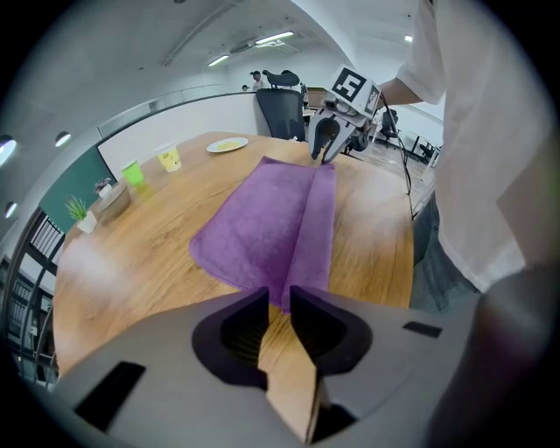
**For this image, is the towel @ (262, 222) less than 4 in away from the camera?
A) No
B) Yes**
A

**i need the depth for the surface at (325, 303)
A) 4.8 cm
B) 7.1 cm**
B

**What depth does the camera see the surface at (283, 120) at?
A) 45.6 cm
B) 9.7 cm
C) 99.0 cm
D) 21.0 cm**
C

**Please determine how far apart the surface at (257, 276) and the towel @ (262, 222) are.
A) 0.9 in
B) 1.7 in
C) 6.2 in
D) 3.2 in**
D

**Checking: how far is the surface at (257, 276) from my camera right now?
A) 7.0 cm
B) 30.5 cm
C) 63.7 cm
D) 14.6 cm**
D

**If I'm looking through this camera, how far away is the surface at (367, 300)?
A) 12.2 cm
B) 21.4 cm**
A

